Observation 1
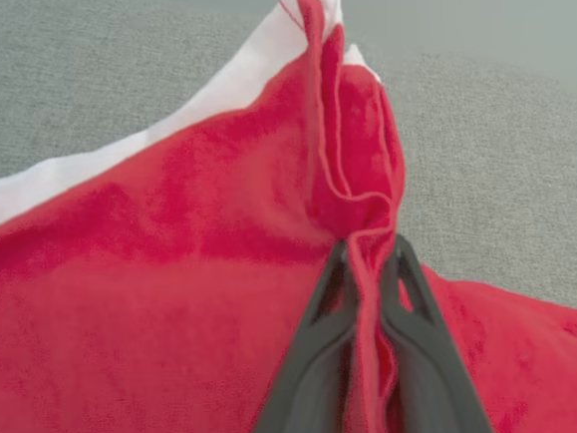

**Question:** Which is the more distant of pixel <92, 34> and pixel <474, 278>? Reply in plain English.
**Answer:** Looks like pixel <92, 34>.

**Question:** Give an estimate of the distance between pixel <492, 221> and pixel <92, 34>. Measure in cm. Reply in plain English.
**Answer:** I'd say 22.0 cm.

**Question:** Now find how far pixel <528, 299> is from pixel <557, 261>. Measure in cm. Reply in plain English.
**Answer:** About 5.0 cm.

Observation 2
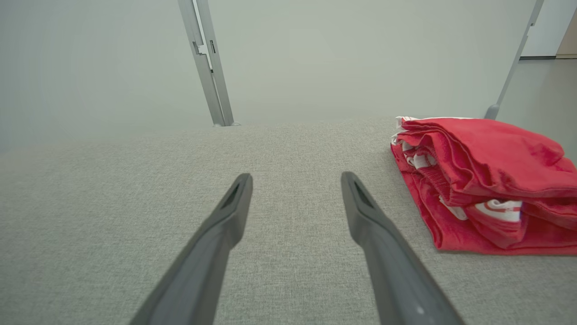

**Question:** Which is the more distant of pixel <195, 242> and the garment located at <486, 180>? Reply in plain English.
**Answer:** That would be the garment located at <486, 180>.

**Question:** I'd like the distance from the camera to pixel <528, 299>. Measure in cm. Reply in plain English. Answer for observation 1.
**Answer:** Maybe 19.0 cm.

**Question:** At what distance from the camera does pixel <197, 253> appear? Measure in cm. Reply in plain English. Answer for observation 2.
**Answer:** Its depth is about 6.6 cm.

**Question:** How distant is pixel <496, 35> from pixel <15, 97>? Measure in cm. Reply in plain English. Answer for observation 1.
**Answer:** About 62.0 cm, straight-line.

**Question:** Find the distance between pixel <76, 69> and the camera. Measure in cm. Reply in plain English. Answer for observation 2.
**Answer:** Roughly 67.8 cm.

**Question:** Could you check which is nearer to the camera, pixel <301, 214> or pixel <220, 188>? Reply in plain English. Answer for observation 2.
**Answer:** Pixel <301, 214> is in front.

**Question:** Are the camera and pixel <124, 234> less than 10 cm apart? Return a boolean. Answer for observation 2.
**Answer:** False

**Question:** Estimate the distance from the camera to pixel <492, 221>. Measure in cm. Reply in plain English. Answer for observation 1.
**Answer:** Around 23.1 cm.

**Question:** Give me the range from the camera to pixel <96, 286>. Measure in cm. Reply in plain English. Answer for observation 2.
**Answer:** Depth: 18.2 cm.

